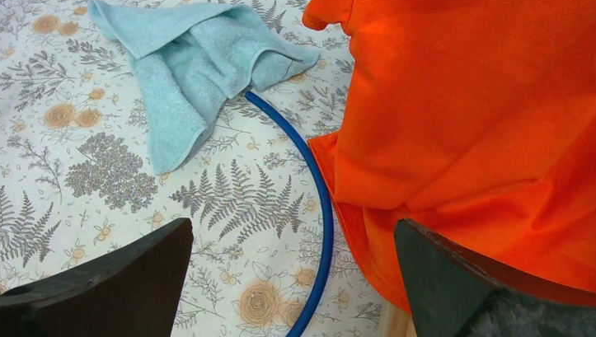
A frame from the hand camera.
1. Depth of the spot at pixel 112,188 from the viewer?
Roughly 426 mm
2. Depth of the spot at pixel 536,272 from the viewer?
Roughly 341 mm
3. Depth of the spot at pixel 339,313 from the viewer?
Roughly 360 mm
4. Depth of the spot at pixel 479,84 from the viewer?
Roughly 239 mm
5. Depth of the spot at pixel 363,297 from the viewer?
Roughly 366 mm
